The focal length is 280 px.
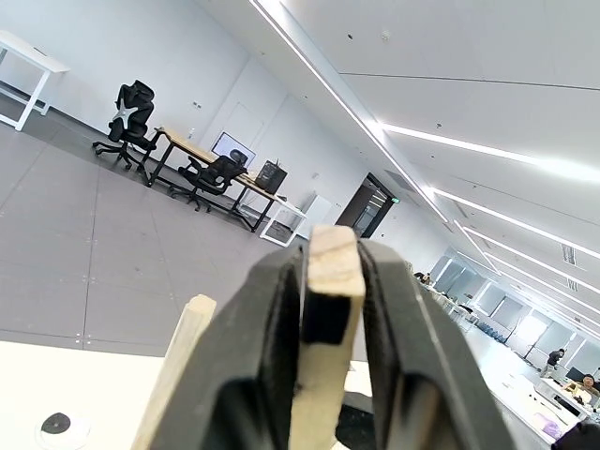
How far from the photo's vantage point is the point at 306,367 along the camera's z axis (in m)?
0.077

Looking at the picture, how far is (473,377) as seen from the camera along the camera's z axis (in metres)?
0.048

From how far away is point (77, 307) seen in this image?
1.334 meters

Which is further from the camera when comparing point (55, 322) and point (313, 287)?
point (55, 322)

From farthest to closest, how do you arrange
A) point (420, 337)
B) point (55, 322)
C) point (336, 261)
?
1. point (55, 322)
2. point (336, 261)
3. point (420, 337)

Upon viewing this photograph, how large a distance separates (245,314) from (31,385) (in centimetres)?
45.2

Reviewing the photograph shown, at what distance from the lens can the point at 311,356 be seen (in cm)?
7.6

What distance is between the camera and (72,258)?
5.230 feet

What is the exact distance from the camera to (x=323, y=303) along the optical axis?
0.231 feet

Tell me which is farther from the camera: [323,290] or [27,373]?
[27,373]

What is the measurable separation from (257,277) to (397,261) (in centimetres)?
3.6

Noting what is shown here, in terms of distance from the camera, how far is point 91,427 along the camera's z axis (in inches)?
13.16

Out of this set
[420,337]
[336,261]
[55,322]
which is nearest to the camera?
[420,337]

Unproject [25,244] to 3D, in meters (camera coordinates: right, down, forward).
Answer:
(-1.524, 0.026, 1.473)

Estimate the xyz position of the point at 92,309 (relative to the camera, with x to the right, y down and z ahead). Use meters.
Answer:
(-1.094, 0.343, 1.380)

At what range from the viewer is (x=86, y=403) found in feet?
1.157

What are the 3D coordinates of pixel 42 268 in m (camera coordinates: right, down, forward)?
(-1.367, 0.146, 1.408)

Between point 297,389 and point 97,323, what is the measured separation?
1.650 metres

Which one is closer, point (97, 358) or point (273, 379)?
point (273, 379)

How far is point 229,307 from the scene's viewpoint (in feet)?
0.208

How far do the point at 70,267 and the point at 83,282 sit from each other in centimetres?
13.3
